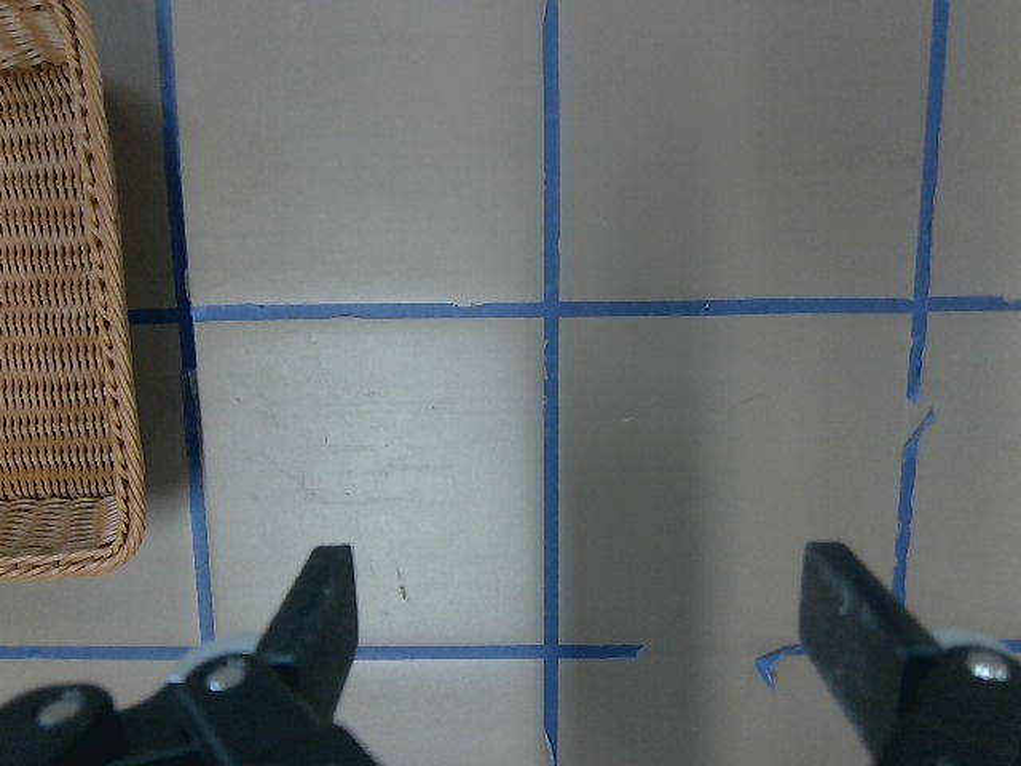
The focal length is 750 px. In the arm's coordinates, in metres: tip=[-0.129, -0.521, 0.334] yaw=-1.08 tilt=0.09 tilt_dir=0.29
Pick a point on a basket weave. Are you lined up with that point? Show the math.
Basket weave: at (72, 514)
Going straight down, the gripper lands at: (544, 379)
Gap right in the image ≈ -0.299 m
Gap up in the image ≈ -0.078 m
Image right, in the arm's axes = (cos(yaw), sin(yaw)) = (cos(-1.08), sin(-1.08)) = (0.471, -0.882)
Image up, in the arm's axes = (-sin(yaw), cos(yaw)) = (0.882, 0.471)
Move = gap right × image right + gap up × image up = -0.299 × (0.471, -0.882) + (-0.078) × (0.882, 0.471) = (-0.210, 0.227) m
New position = tip + move = (-0.129, -0.521) + (-0.210, 0.227) = (-0.339, -0.294) m
Distance to move = √((-0.210)² + 0.227²) = 0.309 m
Lined up (within 0.02 m)? 0.309 ≥ 0.02, so no
